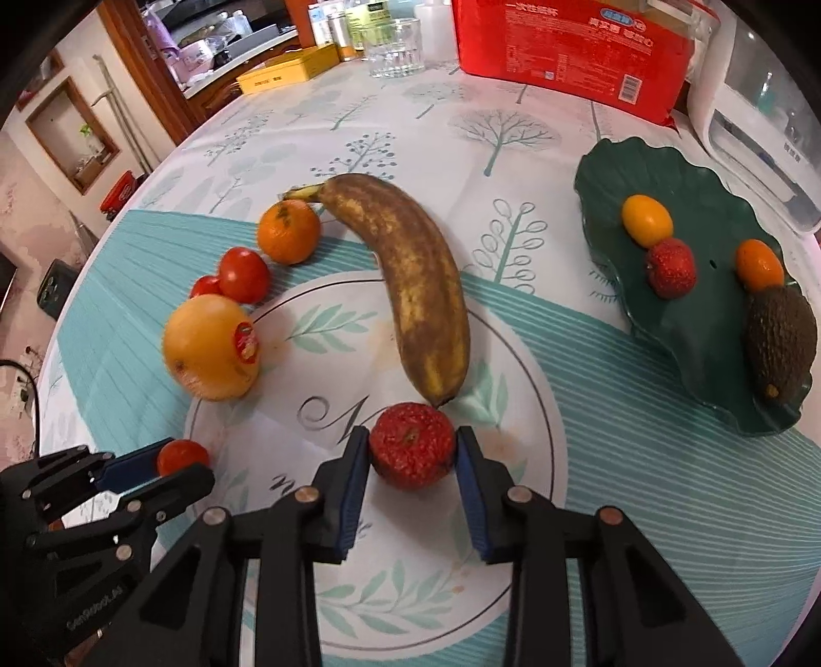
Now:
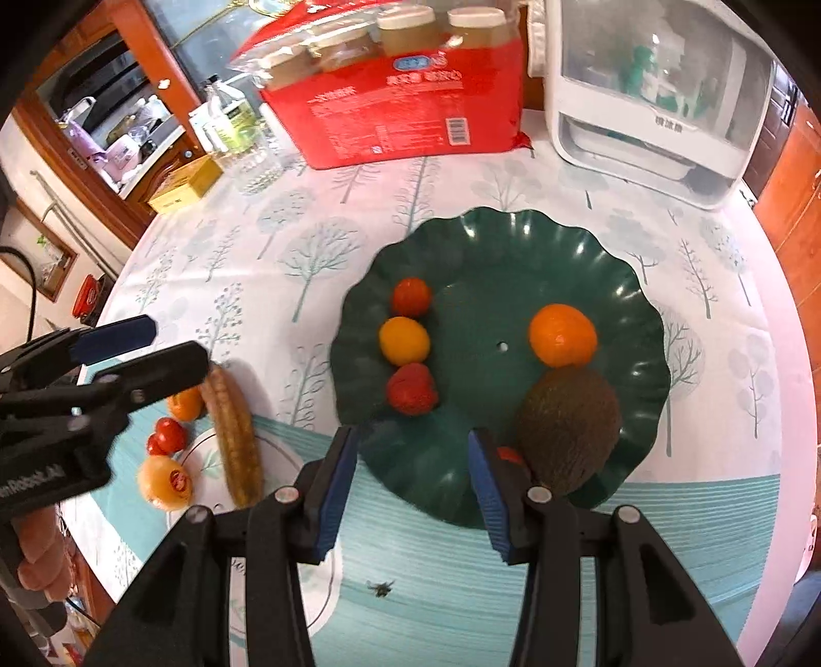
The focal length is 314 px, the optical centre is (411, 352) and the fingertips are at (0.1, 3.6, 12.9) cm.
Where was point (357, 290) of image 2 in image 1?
[588, 161]
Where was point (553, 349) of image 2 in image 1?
[761, 274]
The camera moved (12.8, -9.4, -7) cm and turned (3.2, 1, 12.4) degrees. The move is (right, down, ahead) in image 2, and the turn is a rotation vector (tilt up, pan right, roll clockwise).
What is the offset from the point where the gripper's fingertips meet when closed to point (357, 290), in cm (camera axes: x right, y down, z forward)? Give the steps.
Match in image 1: (588, 161)
Lens distortion: too large to triangulate
Estimated depth: about 23.5 cm
Right of the camera: about -4.2 cm
Down from the camera: about -4.8 cm
From the fingertips = (right, down, depth) - fingertips = (-4.2, -4.8, 23.5) - (0.1, 3.6, 12.9) = (-4.3, -8.4, 10.6) cm
Would the fingertips close on that exact spot? no
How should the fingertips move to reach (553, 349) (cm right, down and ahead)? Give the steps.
Match in image 1: (761, 274)
Lens distortion: too large to triangulate
Estimated depth: about 17.5 cm
Right of the camera: about 8.5 cm
Down from the camera: about -0.2 cm
From the fingertips = (right, down, depth) - fingertips = (8.5, -0.2, 17.5) - (0.1, 3.6, 12.9) = (8.4, -3.8, 4.6) cm
Would the fingertips close on that exact spot? no
